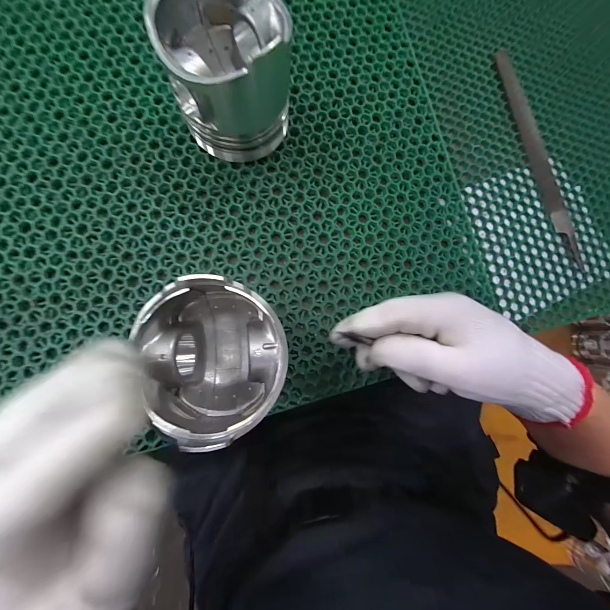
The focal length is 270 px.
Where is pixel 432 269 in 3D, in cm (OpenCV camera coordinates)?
(12.0, -3.4, 25.3)

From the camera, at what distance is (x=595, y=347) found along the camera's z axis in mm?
732

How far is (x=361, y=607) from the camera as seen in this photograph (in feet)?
0.496

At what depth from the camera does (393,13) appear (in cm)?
27.6

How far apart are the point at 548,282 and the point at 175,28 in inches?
15.31

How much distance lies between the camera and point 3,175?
0.222 metres

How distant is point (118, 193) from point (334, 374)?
0.796 ft

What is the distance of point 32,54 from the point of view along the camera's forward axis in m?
0.234

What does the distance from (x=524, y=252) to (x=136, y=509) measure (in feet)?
1.165

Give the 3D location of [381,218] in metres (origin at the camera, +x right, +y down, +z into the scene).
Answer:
(0.071, -0.081, 0.251)

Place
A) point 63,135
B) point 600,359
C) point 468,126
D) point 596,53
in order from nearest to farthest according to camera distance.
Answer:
point 63,135 < point 468,126 < point 596,53 < point 600,359

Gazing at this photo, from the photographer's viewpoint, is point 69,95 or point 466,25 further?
point 466,25

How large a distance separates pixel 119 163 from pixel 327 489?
1.225ft

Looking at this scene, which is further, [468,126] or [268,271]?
[468,126]

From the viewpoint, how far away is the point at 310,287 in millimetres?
242

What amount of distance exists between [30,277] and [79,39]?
8.49 inches

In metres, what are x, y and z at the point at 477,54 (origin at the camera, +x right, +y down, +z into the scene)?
(0.184, -0.268, 0.287)

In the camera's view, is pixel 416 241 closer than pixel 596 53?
Yes

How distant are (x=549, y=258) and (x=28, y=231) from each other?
18.73 inches

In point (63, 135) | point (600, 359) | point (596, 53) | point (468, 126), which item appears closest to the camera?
point (63, 135)

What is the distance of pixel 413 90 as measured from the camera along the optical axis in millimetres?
269

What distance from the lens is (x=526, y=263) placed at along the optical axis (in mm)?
268

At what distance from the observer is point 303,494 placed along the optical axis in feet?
0.938
